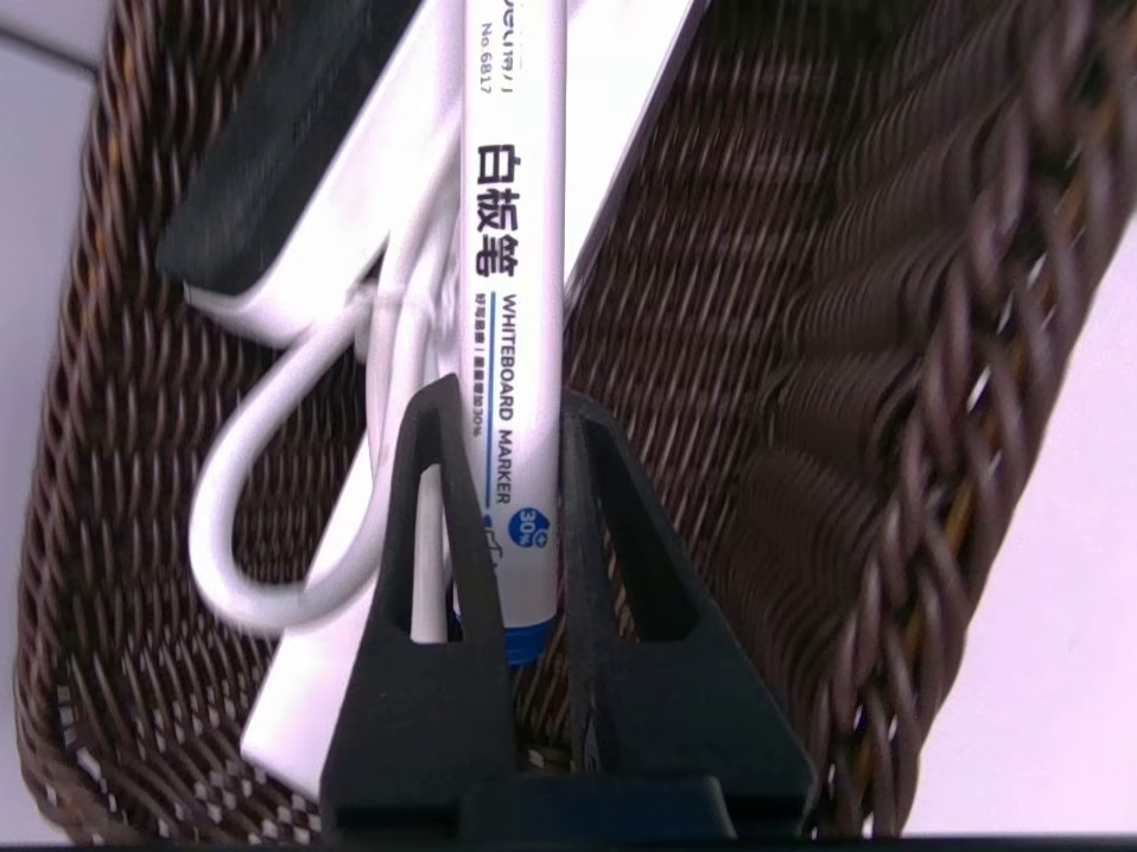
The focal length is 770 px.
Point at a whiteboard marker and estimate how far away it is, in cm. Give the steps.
Location: (516, 297)
Endpoints: (468, 332), (561, 333)
Size in the image = sqrt((561 - 468)^2 + (333 - 332)^2) = 93 px
Physical size: about 1.5 cm
Distance = focal length * physical size / size in the image = 770 * 1.5 / 93 = 12.4 cm
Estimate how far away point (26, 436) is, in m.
0.197
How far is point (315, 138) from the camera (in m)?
0.161
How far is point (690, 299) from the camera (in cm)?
21.6
